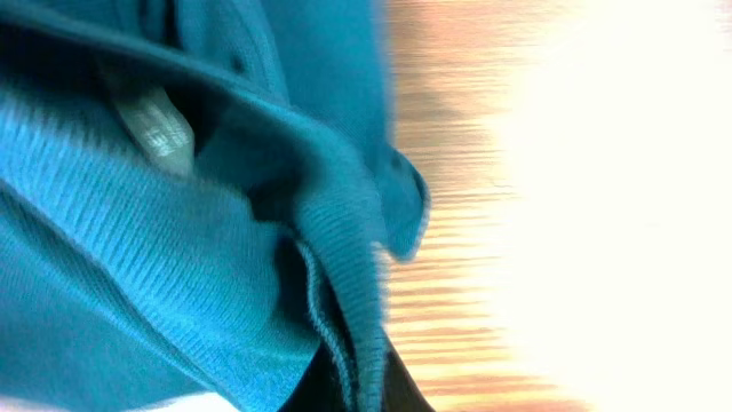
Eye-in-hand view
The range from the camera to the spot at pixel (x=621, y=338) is 0.217 m.
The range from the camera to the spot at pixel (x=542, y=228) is 0.201 m.
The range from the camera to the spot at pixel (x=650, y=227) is 0.202 m.
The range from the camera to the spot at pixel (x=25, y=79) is 0.154 m.
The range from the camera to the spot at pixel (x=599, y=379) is 0.223 m.
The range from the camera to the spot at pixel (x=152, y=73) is 0.160 m.
